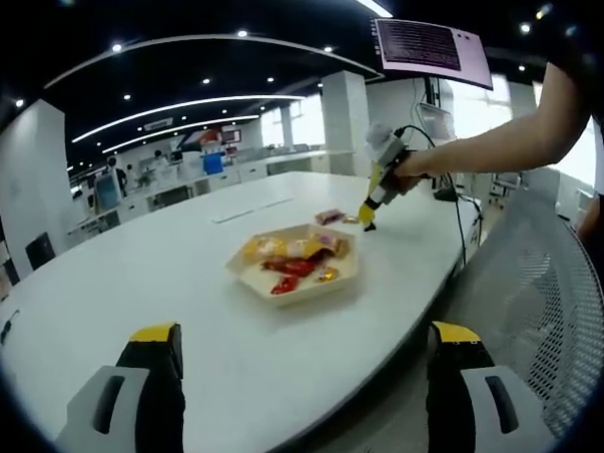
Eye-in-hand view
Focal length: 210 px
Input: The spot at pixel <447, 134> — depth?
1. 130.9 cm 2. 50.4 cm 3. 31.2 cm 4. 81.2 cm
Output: 4.
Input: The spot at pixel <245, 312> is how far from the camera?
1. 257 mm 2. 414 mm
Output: 1.
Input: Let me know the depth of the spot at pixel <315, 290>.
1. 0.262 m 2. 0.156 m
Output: 1.
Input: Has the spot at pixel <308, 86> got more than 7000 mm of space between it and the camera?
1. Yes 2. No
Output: 2.
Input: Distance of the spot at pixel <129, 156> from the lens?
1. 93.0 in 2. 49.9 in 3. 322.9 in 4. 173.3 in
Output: 4.
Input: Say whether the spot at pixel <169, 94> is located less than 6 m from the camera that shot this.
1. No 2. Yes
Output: 2.
